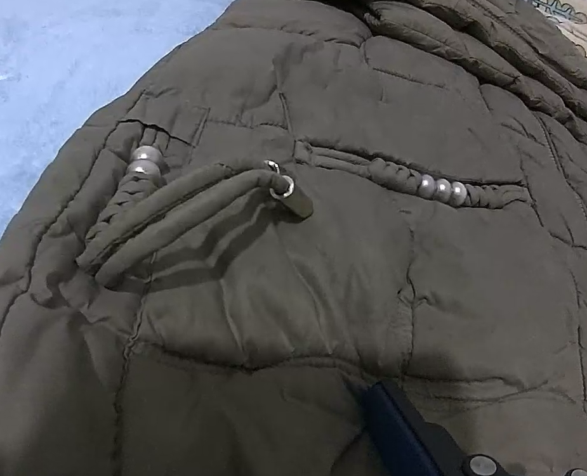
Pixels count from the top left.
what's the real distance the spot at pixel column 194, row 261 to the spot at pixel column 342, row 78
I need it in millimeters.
roughly 135 millimeters
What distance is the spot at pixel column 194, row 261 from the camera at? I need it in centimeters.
roughly 10.5 centimeters
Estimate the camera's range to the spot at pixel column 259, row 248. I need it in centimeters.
roughly 11.4 centimeters
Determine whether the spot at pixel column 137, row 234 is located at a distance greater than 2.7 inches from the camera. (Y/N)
Y
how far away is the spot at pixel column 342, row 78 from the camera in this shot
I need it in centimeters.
roughly 19.1 centimeters
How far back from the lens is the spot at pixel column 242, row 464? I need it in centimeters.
roughly 7.8 centimeters
